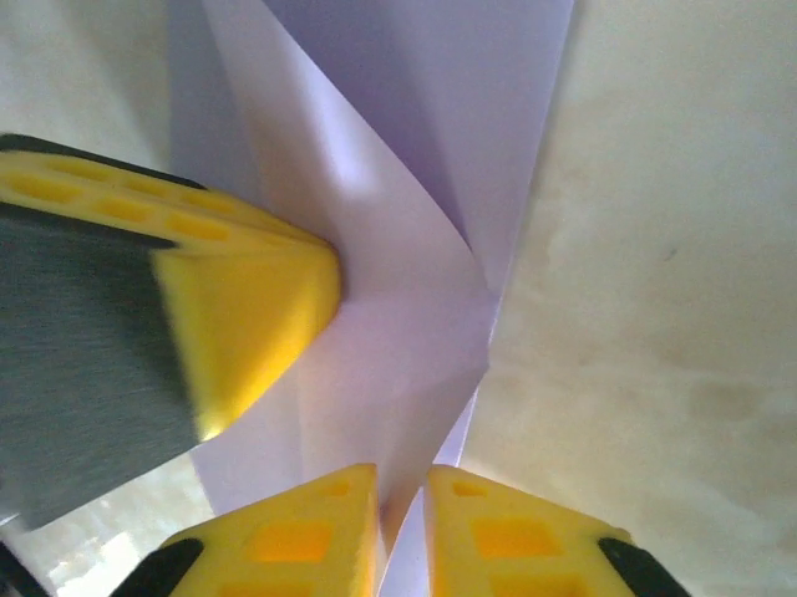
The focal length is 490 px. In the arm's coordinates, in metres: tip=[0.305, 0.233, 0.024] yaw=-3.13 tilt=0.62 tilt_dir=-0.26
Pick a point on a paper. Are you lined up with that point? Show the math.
Paper: pixel (399, 323)
Where the gripper would land if it went straight down: (439, 452)
Error right in the image ≈ -0.010 m
Error up in the image ≈ 0.027 m
Image right, in the arm's axes = (cos(yaw), sin(yaw)) = (cos(-3.13), sin(-3.13)) = (-1.000, -0.012)
Image up, in the arm's axes = (-sin(yaw), cos(yaw)) = (0.012, -1.000)
Move = error right × image right + error up × image up = -0.010 × (-1.000, -0.012) + 0.027 × (0.012, -1.000) = (0.010, -0.027) m
Target = tip + move = (0.305, 0.233) + (0.010, -0.027) = (0.315, 0.206) m
Distance to move = √(0.010² + (-0.027)²) = 0.029 m
Lined up (within 0.02 m)? 0.029 ≥ 0.02, so no
